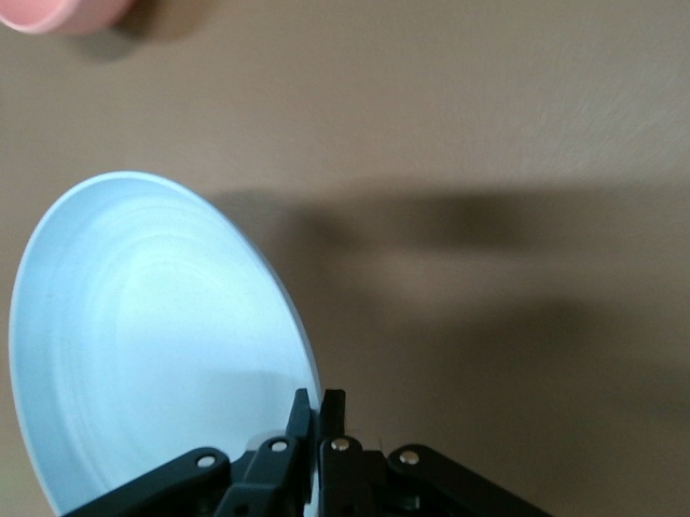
larger camera distance the spot at pixel <400, 298> or the spot at pixel <199, 354>: the spot at pixel <400, 298>
the spot at pixel <385, 266> depth (from camera): 0.240 m
3D distance between the blue plate at <151, 335> and the spot at pixel <105, 240>: 0.053 m
line length the spot at pixel <400, 298> to the spot at pixel <199, 354>: 0.111 m
camera range to the blue plate at <151, 335>: 0.215 m
